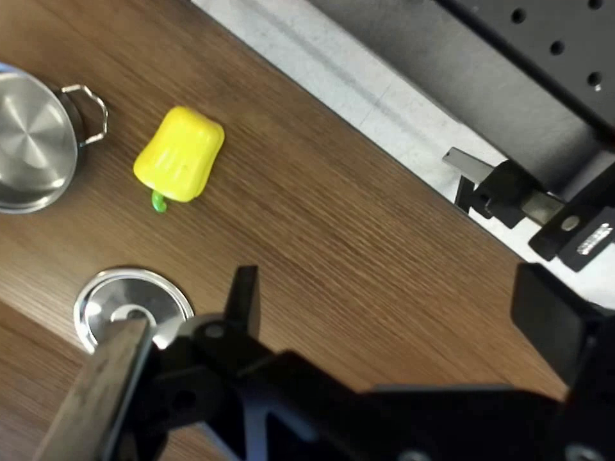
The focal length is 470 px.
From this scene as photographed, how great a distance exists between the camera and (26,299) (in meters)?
0.410

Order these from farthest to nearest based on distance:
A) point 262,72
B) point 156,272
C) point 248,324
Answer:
point 156,272, point 262,72, point 248,324

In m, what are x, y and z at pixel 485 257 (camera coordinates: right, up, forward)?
(0.147, -0.023, 0.387)

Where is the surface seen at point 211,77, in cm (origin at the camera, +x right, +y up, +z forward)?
(-7.1, 11.2, 34.7)

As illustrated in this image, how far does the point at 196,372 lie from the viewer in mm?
110

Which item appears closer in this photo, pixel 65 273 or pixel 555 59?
pixel 555 59

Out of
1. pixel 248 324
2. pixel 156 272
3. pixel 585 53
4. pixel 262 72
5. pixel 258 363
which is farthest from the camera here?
pixel 156 272

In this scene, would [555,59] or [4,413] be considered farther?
[4,413]

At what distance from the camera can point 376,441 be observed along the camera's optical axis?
7.1cm

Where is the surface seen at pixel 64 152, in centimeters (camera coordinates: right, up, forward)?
(-18.6, 6.0, 36.3)

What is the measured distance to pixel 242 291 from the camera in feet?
0.445

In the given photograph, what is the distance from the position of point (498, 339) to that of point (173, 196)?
0.983ft

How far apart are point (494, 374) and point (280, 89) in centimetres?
31.0

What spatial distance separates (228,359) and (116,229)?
1.046 feet

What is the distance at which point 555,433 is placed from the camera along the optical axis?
2.87 inches

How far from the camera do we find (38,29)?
0.338m

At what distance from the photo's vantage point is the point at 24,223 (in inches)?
15.27

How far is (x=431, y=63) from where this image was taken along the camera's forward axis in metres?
0.279

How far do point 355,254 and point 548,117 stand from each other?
17.5 centimetres

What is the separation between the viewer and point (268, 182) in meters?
0.373

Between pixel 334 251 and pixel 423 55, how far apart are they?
17.2 centimetres

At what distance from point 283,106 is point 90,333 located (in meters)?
0.257

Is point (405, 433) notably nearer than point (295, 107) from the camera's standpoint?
Yes
